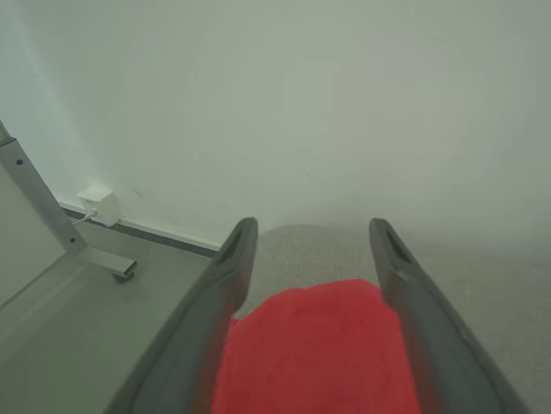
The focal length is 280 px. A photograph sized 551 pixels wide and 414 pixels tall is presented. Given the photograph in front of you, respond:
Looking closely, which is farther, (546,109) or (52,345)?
(52,345)

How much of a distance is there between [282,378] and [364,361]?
0.060m

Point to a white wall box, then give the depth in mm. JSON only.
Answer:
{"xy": [99, 204], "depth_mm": 762}

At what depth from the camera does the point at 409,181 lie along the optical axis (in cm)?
42.0

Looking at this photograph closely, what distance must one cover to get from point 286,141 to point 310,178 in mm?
77

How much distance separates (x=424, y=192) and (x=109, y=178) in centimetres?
71.1

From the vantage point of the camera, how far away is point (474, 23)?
0.295m

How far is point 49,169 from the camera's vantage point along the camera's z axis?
2.677 ft

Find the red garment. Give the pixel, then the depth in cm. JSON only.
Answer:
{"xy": [315, 345], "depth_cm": 19.9}

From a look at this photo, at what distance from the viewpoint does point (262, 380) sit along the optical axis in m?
0.189

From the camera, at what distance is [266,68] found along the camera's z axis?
42.1 cm

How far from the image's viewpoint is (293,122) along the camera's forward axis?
0.449 metres

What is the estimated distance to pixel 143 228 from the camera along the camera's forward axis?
795 mm

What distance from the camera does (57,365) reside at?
57.6 centimetres

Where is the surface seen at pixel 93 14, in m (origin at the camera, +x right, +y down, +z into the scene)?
(-0.306, -0.325, 0.490)

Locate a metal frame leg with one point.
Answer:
[45, 200]

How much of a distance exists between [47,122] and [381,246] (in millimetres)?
863

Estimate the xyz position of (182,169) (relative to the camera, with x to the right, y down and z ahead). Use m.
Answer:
(-0.193, -0.077, 0.604)
